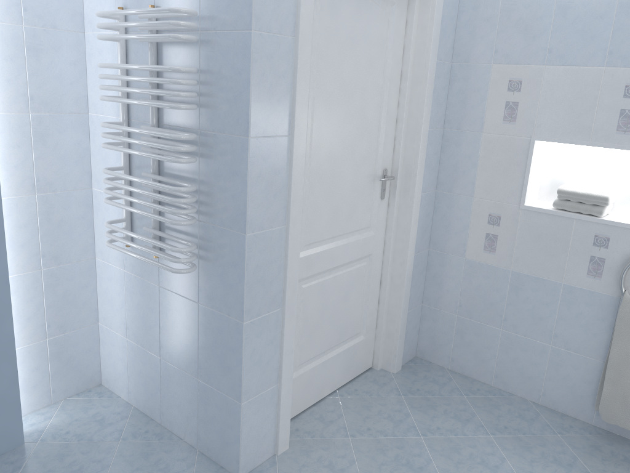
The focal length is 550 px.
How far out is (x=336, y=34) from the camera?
2.22m

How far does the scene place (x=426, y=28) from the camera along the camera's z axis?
8.43 feet

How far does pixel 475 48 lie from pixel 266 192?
1477mm

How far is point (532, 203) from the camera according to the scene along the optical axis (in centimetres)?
274

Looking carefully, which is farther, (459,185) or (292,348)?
(459,185)

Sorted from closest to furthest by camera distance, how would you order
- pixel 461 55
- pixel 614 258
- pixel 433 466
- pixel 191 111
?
pixel 191 111, pixel 433 466, pixel 614 258, pixel 461 55

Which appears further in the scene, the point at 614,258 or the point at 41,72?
the point at 614,258

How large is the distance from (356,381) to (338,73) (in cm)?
160

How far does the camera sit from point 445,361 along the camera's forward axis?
3124mm

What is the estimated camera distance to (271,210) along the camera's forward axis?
6.44 feet

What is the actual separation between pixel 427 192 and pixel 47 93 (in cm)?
186

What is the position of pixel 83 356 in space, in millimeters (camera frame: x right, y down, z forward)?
(-1116, 581, 2635)

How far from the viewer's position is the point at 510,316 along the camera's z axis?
112 inches

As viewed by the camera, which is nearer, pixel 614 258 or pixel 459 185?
pixel 614 258

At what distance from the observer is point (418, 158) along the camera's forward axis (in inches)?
107

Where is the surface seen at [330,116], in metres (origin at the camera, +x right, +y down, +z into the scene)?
(0.06, -0.51, 2.30)

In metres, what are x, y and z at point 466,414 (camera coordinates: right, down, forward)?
(0.75, 0.88, 2.69)

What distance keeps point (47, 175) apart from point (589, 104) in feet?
7.83

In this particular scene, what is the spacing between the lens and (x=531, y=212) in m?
2.68

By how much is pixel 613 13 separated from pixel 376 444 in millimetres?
2118

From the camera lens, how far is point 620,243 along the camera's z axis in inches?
96.7

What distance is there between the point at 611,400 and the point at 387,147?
1570 mm

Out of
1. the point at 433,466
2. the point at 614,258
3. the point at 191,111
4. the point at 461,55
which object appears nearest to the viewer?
the point at 191,111
